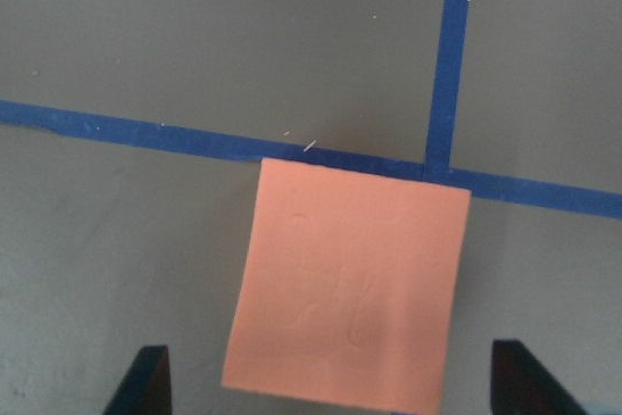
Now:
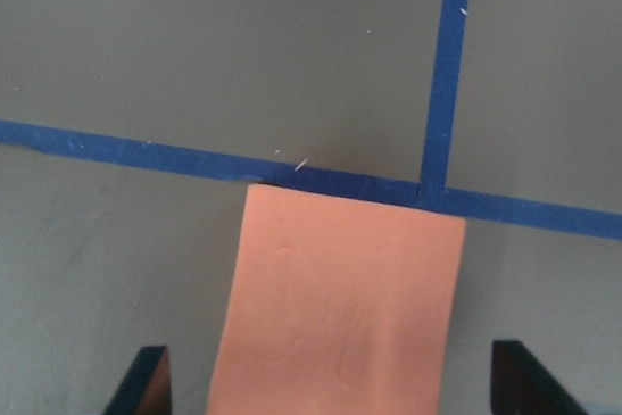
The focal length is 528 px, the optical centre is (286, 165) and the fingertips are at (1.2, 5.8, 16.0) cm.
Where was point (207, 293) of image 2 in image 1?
[220, 269]
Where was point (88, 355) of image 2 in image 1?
[104, 329]
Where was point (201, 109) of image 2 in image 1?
[213, 93]
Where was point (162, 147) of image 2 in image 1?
[175, 129]
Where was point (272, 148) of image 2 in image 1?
[281, 129]
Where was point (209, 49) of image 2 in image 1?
[220, 36]
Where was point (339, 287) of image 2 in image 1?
[350, 254]
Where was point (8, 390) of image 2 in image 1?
[27, 364]
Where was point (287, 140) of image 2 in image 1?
[296, 122]
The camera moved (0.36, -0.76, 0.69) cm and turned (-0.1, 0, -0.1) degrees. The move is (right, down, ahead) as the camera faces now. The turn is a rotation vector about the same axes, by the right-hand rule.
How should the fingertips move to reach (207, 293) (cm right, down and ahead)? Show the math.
Match in image 1: (220, 269)
Lens distortion: small
Without the rotation = (220, 269) rotated by (0.1, 0, 0.1) degrees = (220, 268)
Disparity in y = 268 - 293 = -25 px
Pixels from centre = 268 - 165 = 103 px
Depth = (focal length · move down - pixels from centre · move ahead) / disparity = (528 · (-0.76) - 103 · 0.69) / (-25) = (-401.28 - 71.07) / (-25) = -472.35 / (-25) = 18.9 cm
Right of the camera = (x - centre x) · depth / focal length = (207 - 286) · 18.9 / 528 = -2.8 cm
Down from the camera = (y - centre y) · depth / focal length = (293 - 165) · 18.9 / 528 = 4.6 cm
From the fingertips = (right, down, depth) - fingertips = (-2.8, 4.6, 18.9) - (1.2, 5.8, 16.0) = (-4.0, -1.2, 2.9) cm
Would the fingertips close on that exact spot? no
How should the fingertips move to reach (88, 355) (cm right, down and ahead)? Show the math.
Match in image 1: (104, 329)
Lens distortion: small
Without the rotation = (104, 329) rotated by (0.1, 0, 0.1) degrees = (104, 328)
Disparity in y = 328 - 355 = -27 px
Pixels from centre = 328 - 165 = 163 px
Depth = (focal length · move down - pixels from centre · move ahead) / disparity = (528 · (-0.76) - 163 · 0.69) / (-27) = (-401.28 - 112.47) / (-27) = -513.75 / (-27) = 19.0 cm
Right of the camera = (x - centre x) · depth / focal length = (88 - 286) · 19.0 / 528 = -7.1 cm
Down from the camera = (y - centre y) · depth / focal length = (355 - 165) · 19.0 / 528 = 6.8 cm
From the fingertips = (right, down, depth) - fingertips = (-7.1, 6.8, 19.0) - (1.2, 5.8, 16.0) = (-8.3, 1.0, 3.0) cm
Would the fingertips close on that exact spot? no
